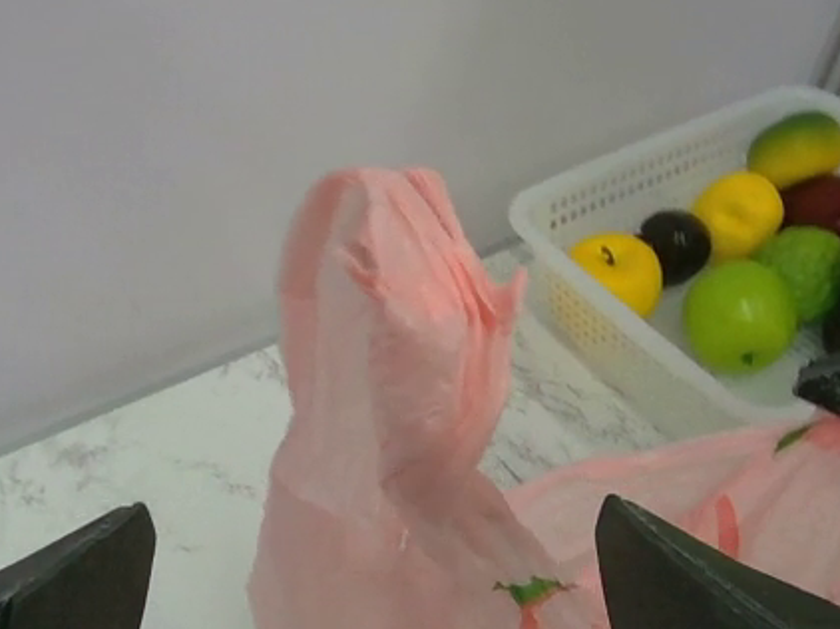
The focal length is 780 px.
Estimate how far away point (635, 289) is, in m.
0.581
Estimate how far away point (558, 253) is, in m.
0.548
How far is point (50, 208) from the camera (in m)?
0.485
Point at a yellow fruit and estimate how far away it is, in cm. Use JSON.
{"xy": [618, 261], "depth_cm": 58.8}
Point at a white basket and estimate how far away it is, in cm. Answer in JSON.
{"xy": [614, 192], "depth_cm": 63.4}
